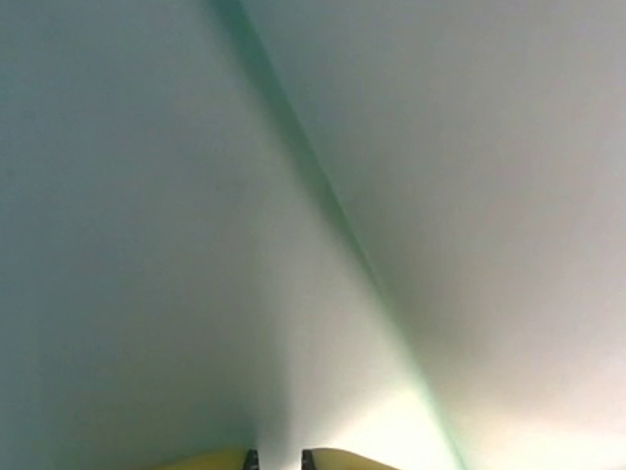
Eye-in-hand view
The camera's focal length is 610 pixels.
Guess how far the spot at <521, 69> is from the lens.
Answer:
7.4 centimetres
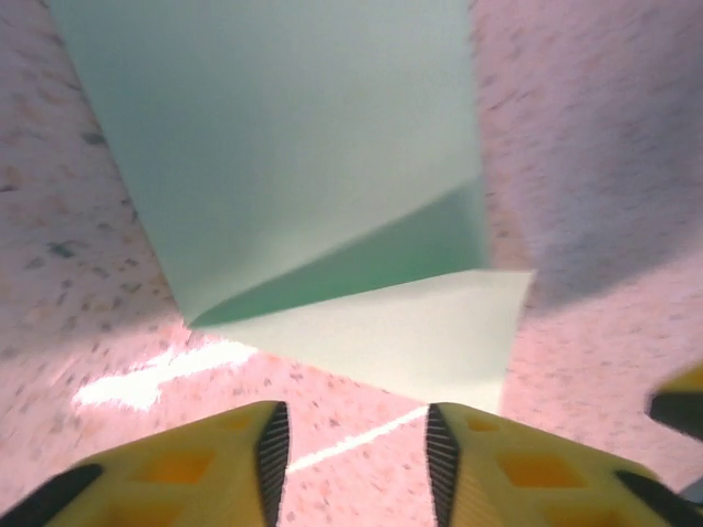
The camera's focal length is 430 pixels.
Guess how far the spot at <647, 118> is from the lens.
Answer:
15.9 centimetres
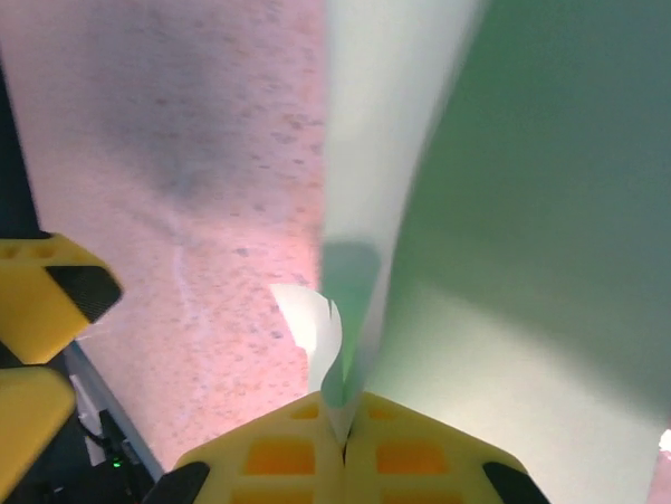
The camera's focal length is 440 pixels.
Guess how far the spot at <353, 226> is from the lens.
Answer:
13.4 centimetres
